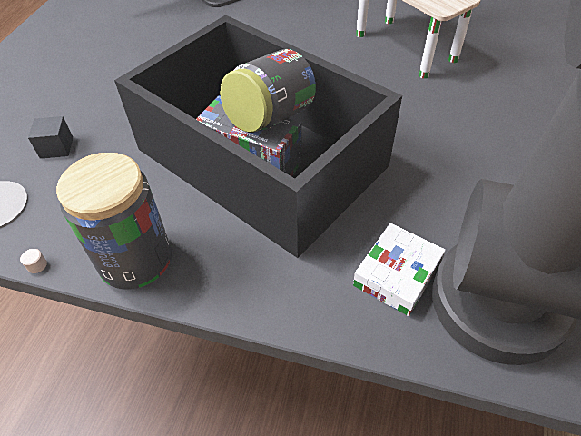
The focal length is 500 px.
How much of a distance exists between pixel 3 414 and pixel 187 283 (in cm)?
79.6

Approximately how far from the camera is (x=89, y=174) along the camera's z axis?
497mm

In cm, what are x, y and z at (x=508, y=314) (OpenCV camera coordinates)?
(21.6, 9.6, 49.2)

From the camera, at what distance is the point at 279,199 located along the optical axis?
540 mm

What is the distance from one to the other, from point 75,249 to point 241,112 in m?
0.27

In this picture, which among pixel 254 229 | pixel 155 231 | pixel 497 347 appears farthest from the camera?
pixel 254 229

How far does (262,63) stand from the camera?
59.1 centimetres

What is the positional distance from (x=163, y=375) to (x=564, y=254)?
954 mm

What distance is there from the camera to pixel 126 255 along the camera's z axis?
1.716 ft

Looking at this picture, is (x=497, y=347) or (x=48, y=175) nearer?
(x=497, y=347)

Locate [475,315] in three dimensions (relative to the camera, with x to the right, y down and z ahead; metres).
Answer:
(0.189, 0.100, 0.509)

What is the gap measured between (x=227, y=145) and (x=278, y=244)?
13.9 cm

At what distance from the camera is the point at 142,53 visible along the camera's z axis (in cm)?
87.9

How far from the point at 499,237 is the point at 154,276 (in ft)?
1.21

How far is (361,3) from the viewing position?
2.780 feet

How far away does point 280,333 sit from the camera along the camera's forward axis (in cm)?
53.9

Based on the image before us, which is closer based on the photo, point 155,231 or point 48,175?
point 155,231

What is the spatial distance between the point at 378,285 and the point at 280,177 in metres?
0.16

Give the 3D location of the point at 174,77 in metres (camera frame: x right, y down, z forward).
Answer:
(-0.161, -0.195, 0.691)

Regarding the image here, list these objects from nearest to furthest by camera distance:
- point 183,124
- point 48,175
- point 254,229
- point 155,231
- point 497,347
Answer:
1. point 497,347
2. point 155,231
3. point 183,124
4. point 254,229
5. point 48,175

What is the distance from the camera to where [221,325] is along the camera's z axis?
0.55 meters

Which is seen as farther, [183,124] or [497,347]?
[183,124]

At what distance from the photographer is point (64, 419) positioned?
1.08 meters
